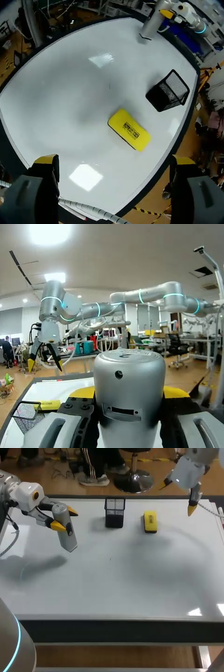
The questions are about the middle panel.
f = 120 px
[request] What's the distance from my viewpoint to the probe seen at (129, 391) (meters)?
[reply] 0.06
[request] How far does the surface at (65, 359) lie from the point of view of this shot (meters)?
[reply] 1.43
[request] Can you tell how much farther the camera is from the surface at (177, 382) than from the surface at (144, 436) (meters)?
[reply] 1.78
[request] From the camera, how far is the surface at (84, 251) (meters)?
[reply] 1.87
